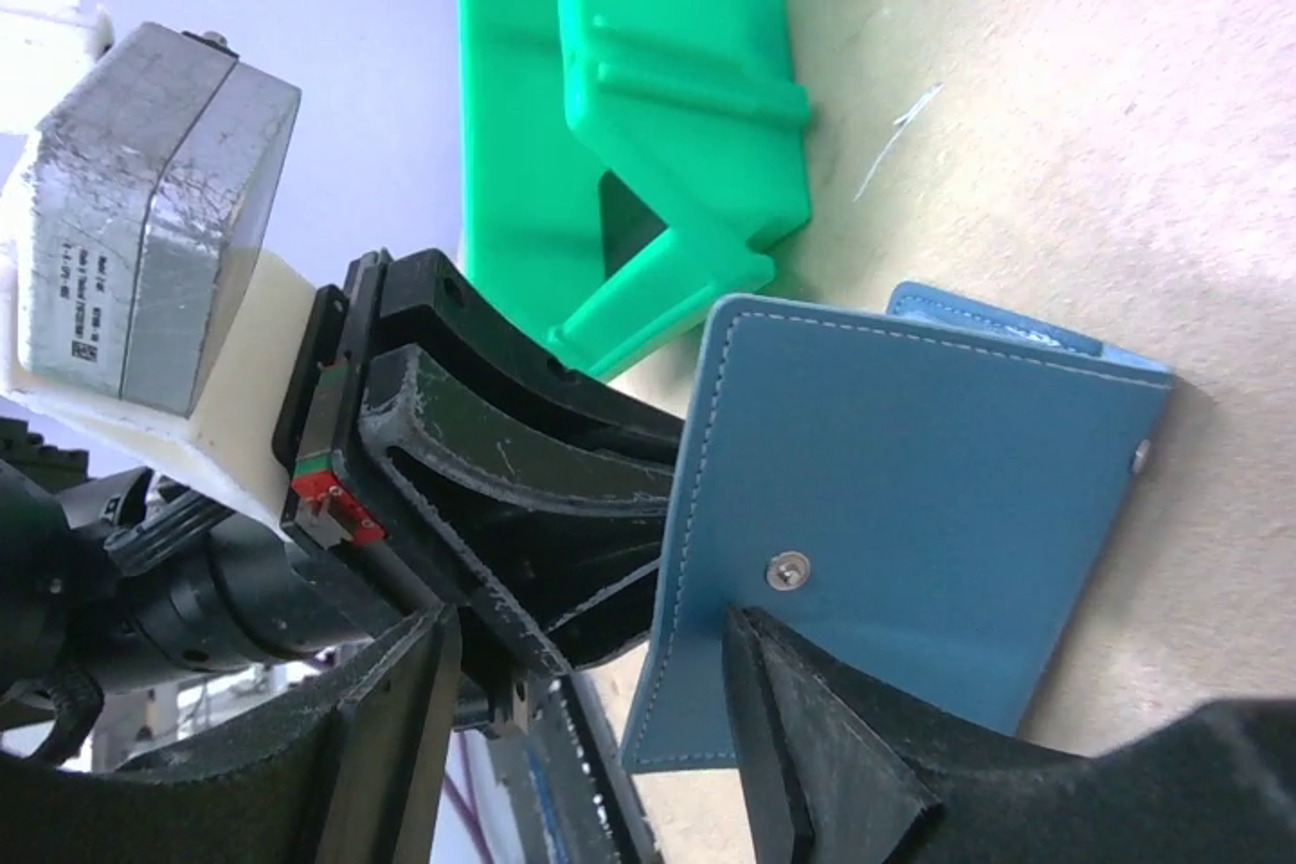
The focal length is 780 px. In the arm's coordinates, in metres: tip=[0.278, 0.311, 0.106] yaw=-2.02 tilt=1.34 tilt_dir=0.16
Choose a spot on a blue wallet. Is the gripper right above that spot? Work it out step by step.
Blue wallet: at (913, 440)
Where the gripper would land: (958, 571)
Error right in the image ~ 0.037 m, after correcting for the viewing angle (in raw pixels, the point is left of the landing spot)
Error up in the image ~ 0.025 m
Image right, in the arm's axes = (cos(yaw), sin(yaw)) = (cos(-2.02), sin(-2.02)) = (-0.434, -0.901)
Image up, in the arm's axes = (-sin(yaw), cos(yaw)) = (0.901, -0.434)
Move = error right * image right + error up * image up = 0.037 * (-0.434, -0.901) + 0.025 * (0.901, -0.434) = (0.006, -0.044) m
Goal = tip + move = (0.278, 0.311) + (0.006, -0.044) = (0.284, 0.267) m
Length of the move = sqrt(0.006**2 + (-0.044)**2) = 0.044 m
Lined up (within 0.02 m)? 0.044 >= 0.02, so no
